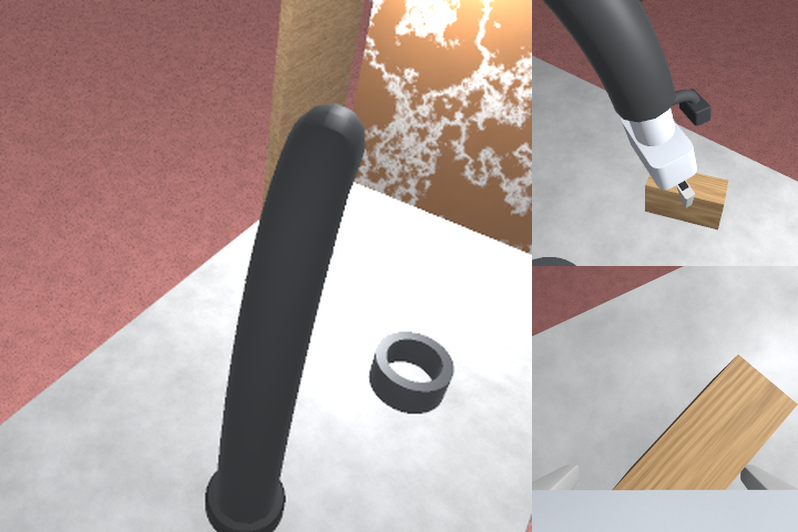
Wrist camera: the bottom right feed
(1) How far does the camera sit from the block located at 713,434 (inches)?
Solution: 3.7 inches.
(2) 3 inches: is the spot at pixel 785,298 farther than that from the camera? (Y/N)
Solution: Y.
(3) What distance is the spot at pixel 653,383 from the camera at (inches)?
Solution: 6.2 inches.
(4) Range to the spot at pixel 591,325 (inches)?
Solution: 6.5 inches.
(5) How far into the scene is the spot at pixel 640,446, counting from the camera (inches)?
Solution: 5.9 inches.
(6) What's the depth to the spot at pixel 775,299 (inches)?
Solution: 6.6 inches.
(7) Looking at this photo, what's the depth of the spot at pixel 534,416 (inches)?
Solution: 6.1 inches.
